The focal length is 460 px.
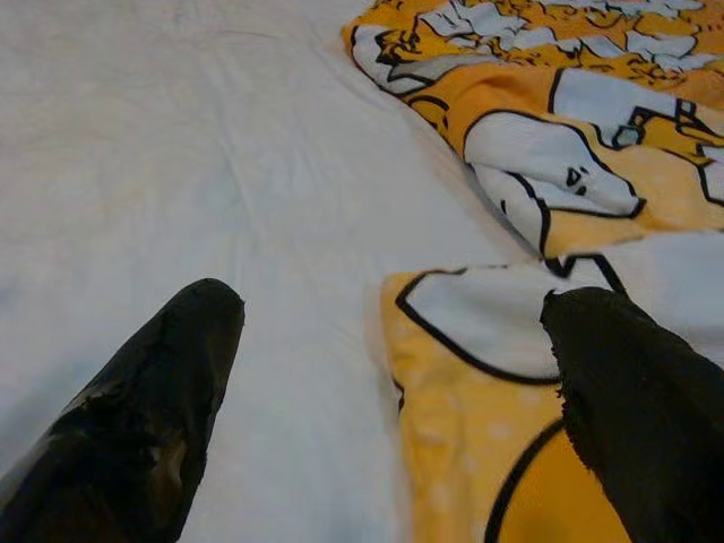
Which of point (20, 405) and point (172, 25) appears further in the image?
point (172, 25)

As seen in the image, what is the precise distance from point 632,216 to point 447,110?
0.184 meters

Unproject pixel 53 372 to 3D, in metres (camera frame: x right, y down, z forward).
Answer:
(-0.164, 0.054, 0.242)

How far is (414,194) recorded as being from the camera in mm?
367

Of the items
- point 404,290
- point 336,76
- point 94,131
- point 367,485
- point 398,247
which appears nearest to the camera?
point 367,485

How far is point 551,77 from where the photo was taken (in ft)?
1.312

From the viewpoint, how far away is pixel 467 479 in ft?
0.681

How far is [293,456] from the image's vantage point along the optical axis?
222 millimetres

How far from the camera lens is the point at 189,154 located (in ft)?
1.256

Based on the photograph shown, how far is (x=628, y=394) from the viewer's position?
0.237ft

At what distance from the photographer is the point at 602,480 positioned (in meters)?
0.081

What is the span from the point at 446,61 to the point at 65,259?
0.368 metres

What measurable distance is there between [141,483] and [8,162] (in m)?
0.401

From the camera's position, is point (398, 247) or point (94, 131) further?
point (94, 131)

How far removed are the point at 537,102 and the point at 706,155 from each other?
141mm

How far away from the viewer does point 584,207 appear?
0.315 metres

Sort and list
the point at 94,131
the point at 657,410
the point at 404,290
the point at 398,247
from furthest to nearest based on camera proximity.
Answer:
the point at 94,131 > the point at 398,247 > the point at 404,290 > the point at 657,410

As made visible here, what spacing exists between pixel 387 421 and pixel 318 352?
55 millimetres

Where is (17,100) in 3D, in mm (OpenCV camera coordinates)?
(-315, -155, 418)

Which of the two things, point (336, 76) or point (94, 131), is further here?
point (336, 76)

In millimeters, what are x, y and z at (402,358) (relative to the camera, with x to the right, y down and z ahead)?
(21, 47, 246)

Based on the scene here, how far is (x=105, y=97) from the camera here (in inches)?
17.13

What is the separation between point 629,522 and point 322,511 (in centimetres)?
16.2
